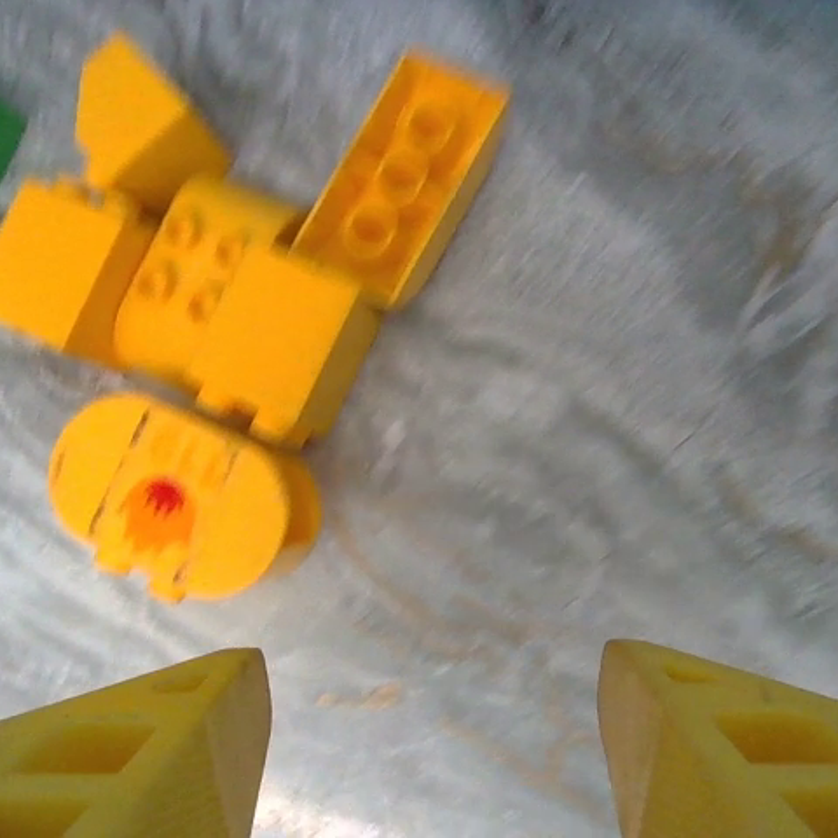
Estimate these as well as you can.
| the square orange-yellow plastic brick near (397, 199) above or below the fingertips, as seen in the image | above |
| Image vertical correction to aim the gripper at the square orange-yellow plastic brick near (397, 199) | up |
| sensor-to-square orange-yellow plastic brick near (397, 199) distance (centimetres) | 18 |
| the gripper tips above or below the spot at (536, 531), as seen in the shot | below |
